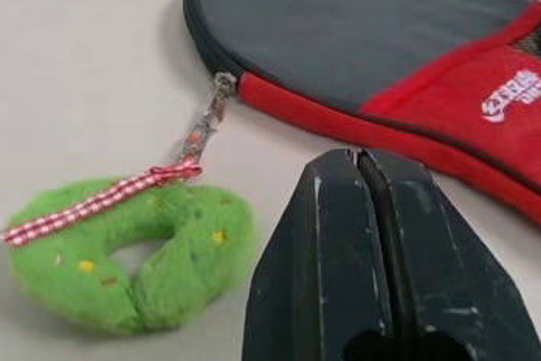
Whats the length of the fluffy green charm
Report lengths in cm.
6.5 centimetres
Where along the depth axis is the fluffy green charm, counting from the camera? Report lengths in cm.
17.9 centimetres
